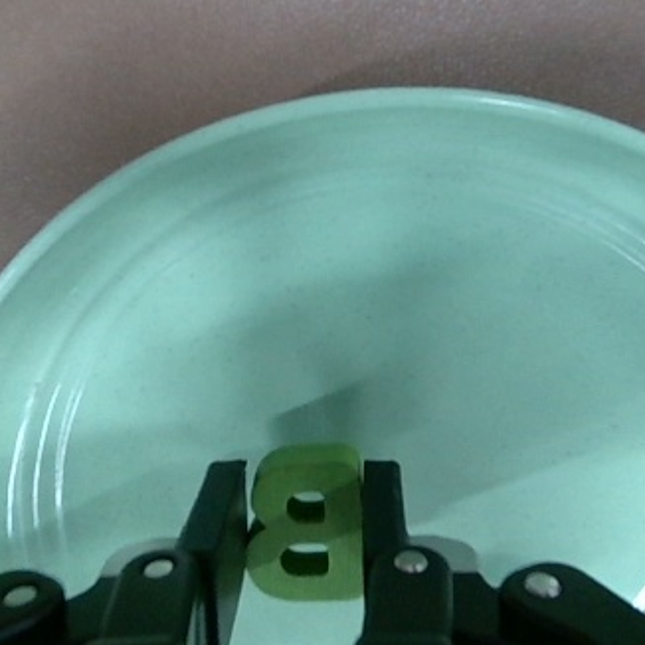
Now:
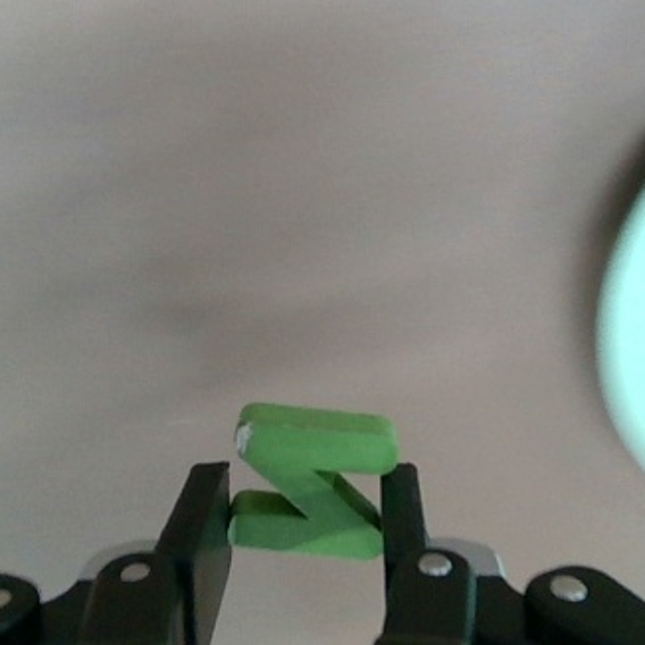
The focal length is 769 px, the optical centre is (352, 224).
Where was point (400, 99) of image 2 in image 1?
out of view
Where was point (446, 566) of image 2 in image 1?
on the gripper
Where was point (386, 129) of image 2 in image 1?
out of view
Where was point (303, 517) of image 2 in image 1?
moved
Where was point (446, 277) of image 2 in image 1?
out of view
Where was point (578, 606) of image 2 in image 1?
on the gripper
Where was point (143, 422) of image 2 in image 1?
out of view
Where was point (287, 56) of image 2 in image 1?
out of view
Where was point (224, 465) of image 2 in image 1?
on the gripper
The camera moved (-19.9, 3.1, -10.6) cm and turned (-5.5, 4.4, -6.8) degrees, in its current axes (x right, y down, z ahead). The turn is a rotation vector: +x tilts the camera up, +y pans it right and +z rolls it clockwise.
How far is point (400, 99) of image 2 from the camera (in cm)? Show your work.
Match in image 1: out of view, so can't triangulate
Depth by eye ≈ 26.4 cm
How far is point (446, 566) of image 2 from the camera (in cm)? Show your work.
Match in image 1: it moves with the camera, so can't triangulate
Depth by eye ≈ 11.5 cm
